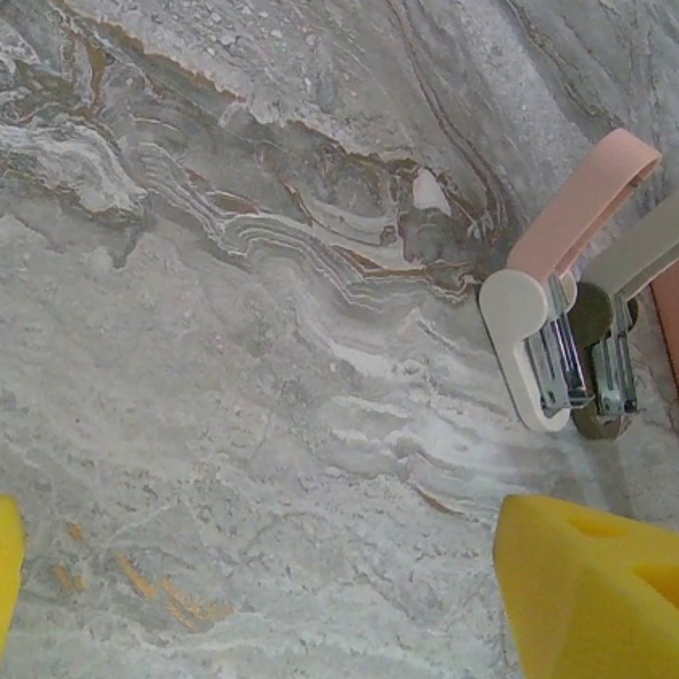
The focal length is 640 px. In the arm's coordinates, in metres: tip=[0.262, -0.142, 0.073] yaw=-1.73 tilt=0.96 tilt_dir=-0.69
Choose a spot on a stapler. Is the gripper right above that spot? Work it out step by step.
Stapler: at (526, 299)
Where the gripper would land: (98, 524)
Error right in the picture ≈ 0.147 m
Error up in the picture ≈ 0.075 m
Picture right, in the arm's axes = (cos(yaw), sin(yaw)) = (cos(-1.73), sin(-1.73)) = (-0.159, -0.987)
Picture up, in the arm's axes = (-sin(yaw), cos(yaw)) = (0.987, -0.159)
Move = error right · picture right + error up · picture up = 0.147 · (-0.159, -0.987) + 0.075 · (0.987, -0.159) = (0.051, -0.157) m
Target = tip + move = (0.262, -0.142) + (0.051, -0.157) = (0.313, -0.299) m
Distance to move = √(0.051² + (-0.157)²) = 0.165 m
Lined up (within 0.02 m)? 0.165 ≥ 0.02, so no
